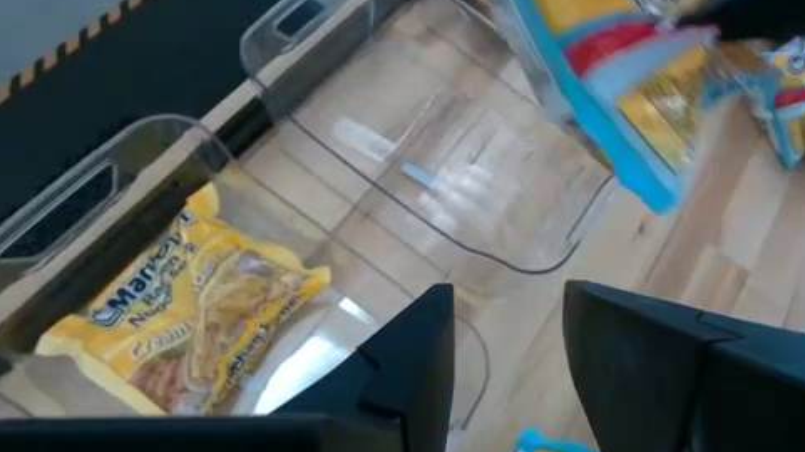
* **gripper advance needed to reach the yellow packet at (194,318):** 0.191 m
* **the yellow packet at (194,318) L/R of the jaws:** Left
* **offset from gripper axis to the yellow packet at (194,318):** Left by 0.172 m, down by 0.117 m
